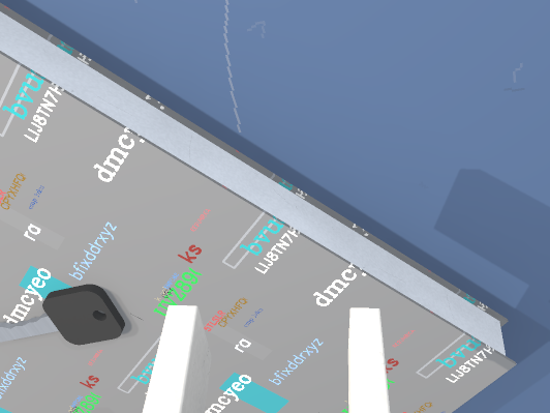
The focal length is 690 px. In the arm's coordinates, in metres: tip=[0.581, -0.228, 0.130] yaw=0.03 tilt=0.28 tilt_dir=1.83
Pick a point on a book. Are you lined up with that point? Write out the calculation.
Book: at (134, 219)
Where the gripper would land: (313, 147)
Error right in the picture ≈ -0.044 m
Error up in the picture ≈ -0.013 m
Picture right, in the arm's axes = (cos(yaw), sin(yaw)) = (cos(0.03), sin(0.03)) = (1.000, 0.030)
Picture up, in the arm's axes = (-sin(yaw), cos(yaw)) = (-0.030, 1.000)
Move = error right × picture right + error up × picture up = -0.044 × (1.000, 0.030) + (-0.013) × (-0.030, 1.000) = (-0.044, -0.014) m
Goal = tip + move = (0.581, -0.228) + (-0.044, -0.014) = (0.537, -0.242) m
Length of the move = √((-0.044)² + (-0.014)²) = 0.046 m
Lined up (within 0.02 m)? 0.046 ≥ 0.02, so no
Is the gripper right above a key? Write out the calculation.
Key: at (68, 318)
Where the gripper would land: (313, 147)
Error right in the picture ≈ -0.068 m
Error up in the picture ≈ -0.047 m
Picture right, in the arm's axes = (cos(yaw), sin(yaw)) = (cos(0.03), sin(0.03)) = (1.000, 0.030)
Picture up, in the arm's axes = (-sin(yaw), cos(yaw)) = (-0.030, 1.000)
Move = error right × picture right + error up × picture up = -0.068 × (1.000, 0.030) + (-0.047) × (-0.030, 1.000) = (-0.067, -0.049) m
Goal = tip + move = (0.581, -0.228) + (-0.067, -0.049) = (0.514, -0.277) m
Length of the move = √((-0.067)² + (-0.049)²) = 0.083 m
Lined up (within 0.02 m)? 0.083 ≥ 0.02, so no
